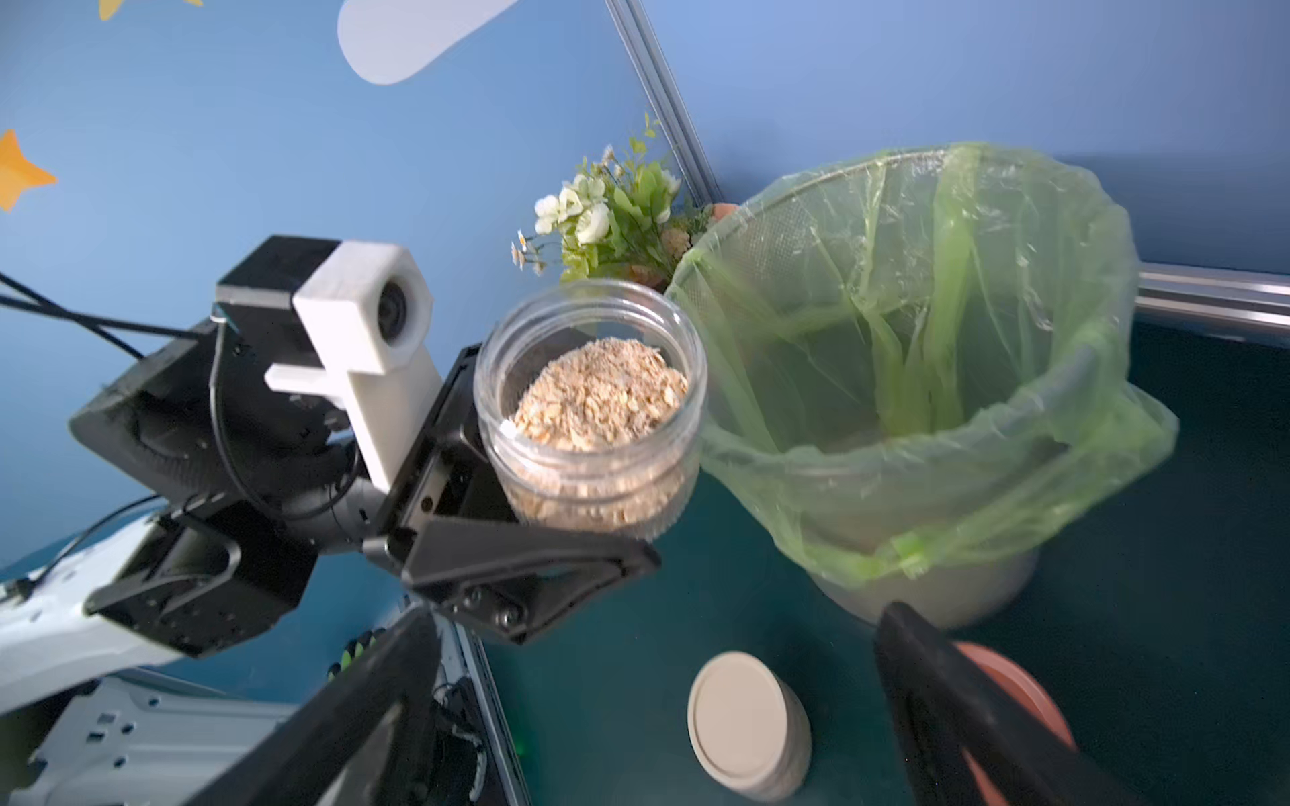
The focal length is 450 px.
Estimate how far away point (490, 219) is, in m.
0.640
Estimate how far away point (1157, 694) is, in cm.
30.1
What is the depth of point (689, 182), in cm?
77.5
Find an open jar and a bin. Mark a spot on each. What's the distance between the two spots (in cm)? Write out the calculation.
Open jar: at (594, 482), depth: about 14.0 cm
Bin: at (1011, 432), depth: about 18.1 cm
Gap across the image: about 16.3 cm
Depth gap = 18.1 - 14.0 = 4.1 cm
Distance = sqrt(gap across the image^2 + depth gap^2) = sqrt(16.3^2 + 4.1^2) = 16.8 cm
